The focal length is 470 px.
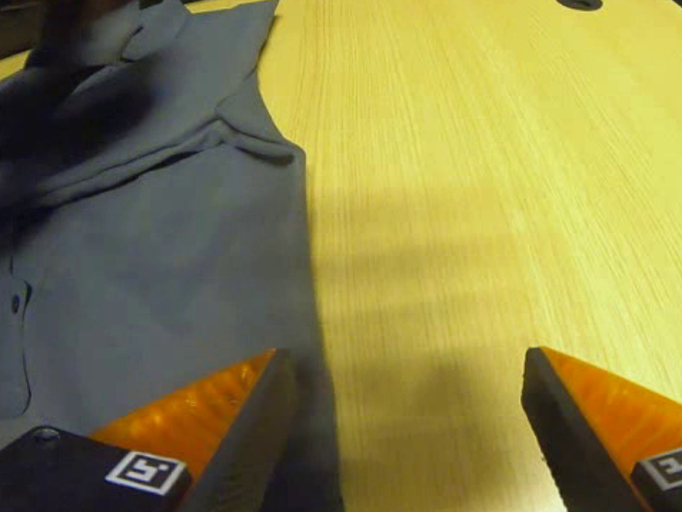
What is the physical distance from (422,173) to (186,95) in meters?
0.217

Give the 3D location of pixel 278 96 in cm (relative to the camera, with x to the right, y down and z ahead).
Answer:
(-5.4, -14.4, 35.1)

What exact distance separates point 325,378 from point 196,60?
345 mm

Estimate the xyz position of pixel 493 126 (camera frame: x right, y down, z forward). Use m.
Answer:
(0.104, -0.098, 0.288)

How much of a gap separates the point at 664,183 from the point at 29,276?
16.96 inches

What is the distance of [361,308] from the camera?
23.5 cm

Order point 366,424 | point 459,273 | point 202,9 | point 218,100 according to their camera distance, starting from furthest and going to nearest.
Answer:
point 202,9, point 218,100, point 459,273, point 366,424

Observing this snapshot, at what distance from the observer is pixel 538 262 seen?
22.7 cm

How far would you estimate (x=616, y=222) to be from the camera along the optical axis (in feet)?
0.747

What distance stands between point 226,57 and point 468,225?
28.3 cm

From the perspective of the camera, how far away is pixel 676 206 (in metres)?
0.221

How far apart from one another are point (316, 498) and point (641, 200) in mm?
252

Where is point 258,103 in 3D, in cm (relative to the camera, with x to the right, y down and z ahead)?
(-6.6, -12.9, 33.0)

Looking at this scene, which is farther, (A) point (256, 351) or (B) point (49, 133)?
(B) point (49, 133)

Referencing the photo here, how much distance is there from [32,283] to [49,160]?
0.129m

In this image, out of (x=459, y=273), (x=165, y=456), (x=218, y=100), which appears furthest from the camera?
(x=218, y=100)

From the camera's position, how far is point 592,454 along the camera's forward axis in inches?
3.36

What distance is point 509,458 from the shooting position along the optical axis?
177 millimetres

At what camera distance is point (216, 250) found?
0.865 feet

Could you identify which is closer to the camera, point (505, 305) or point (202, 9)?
point (505, 305)

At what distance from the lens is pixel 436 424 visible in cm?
19.4

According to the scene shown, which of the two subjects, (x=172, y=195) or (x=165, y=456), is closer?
(x=165, y=456)

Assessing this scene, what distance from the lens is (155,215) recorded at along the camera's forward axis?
290mm
